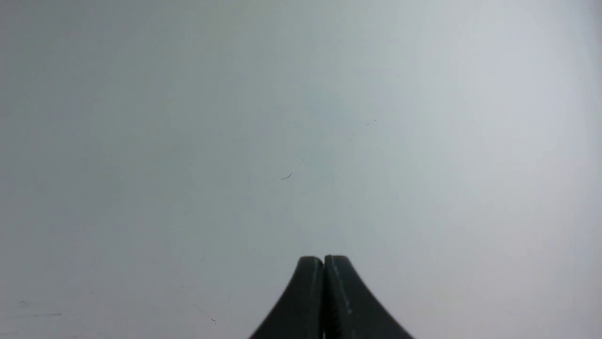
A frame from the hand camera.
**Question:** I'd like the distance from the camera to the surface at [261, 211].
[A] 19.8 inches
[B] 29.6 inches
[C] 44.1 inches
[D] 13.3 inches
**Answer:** D

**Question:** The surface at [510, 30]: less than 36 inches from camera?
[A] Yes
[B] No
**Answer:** A

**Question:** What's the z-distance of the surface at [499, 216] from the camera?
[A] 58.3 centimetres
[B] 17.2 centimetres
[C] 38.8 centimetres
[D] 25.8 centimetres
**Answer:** C

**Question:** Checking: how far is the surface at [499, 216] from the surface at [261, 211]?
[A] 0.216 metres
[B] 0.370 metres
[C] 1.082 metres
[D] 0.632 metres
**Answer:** A

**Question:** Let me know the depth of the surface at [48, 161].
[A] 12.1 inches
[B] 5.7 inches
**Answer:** A

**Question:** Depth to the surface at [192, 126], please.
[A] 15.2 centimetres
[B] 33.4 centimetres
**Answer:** B

